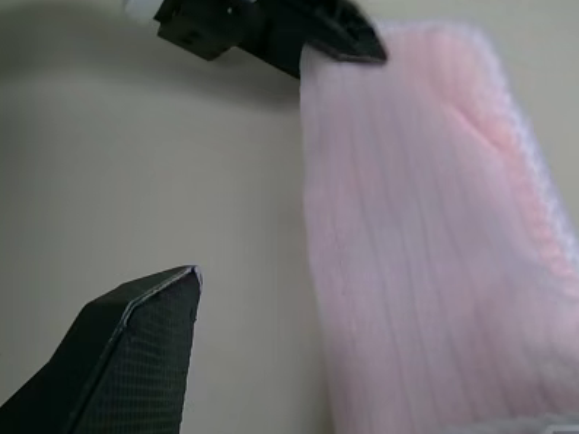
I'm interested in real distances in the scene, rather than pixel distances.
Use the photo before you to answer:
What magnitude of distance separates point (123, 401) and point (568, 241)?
0.643 feet

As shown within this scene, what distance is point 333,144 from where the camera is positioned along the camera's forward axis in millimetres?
244

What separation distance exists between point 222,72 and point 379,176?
98 millimetres

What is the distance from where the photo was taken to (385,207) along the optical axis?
0.223 m

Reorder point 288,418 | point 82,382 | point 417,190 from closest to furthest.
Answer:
1. point 82,382
2. point 288,418
3. point 417,190

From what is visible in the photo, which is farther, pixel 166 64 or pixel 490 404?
pixel 166 64

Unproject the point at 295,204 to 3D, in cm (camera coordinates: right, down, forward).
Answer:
(0.3, -0.5, 22.3)

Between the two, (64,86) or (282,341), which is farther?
(64,86)

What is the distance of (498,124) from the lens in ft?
0.850

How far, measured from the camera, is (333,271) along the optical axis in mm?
202

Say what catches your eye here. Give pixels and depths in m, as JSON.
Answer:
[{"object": "towel", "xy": [422, 235], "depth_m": 0.216}]

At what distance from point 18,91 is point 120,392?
225 millimetres

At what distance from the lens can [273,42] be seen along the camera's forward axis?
26.0 cm

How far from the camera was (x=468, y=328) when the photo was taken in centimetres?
18.9

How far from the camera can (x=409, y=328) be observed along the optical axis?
0.616ft

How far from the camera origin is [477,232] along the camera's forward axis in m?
0.218

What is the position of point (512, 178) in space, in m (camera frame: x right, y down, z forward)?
(0.094, -0.016, 0.238)

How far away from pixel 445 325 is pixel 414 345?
0.047ft
